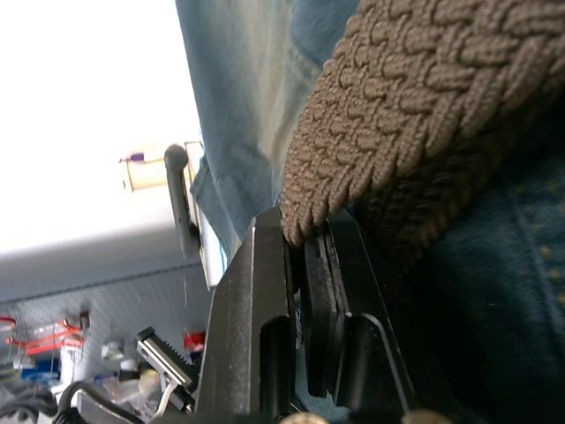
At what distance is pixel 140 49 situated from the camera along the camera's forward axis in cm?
63.5

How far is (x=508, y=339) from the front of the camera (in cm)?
7.2

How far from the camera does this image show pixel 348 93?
0.068 m

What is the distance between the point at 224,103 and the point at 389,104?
0.643 feet

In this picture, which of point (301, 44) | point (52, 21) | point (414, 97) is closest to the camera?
point (414, 97)

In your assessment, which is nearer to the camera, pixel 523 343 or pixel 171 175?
pixel 523 343

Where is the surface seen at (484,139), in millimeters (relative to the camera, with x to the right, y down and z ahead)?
(40, -13, 65)

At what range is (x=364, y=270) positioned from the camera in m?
0.066

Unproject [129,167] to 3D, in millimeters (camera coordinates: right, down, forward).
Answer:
(-343, -87, 795)

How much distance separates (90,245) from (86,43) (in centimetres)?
60.4

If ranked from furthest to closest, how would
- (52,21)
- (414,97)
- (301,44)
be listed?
(52,21)
(301,44)
(414,97)

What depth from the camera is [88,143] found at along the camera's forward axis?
766mm

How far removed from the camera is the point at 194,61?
244mm

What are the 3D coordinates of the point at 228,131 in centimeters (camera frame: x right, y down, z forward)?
(-3.5, -5.3, 24.4)

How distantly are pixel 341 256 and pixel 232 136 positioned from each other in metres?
0.189

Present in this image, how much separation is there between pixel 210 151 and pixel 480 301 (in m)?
0.213

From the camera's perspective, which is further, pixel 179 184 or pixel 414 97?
pixel 179 184

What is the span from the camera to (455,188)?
7.5 centimetres

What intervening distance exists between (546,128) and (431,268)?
3.9cm

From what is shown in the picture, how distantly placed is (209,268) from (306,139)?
603mm

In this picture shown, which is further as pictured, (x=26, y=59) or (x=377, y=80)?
(x=26, y=59)

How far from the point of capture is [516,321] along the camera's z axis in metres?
0.071

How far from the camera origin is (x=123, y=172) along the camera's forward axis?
786mm
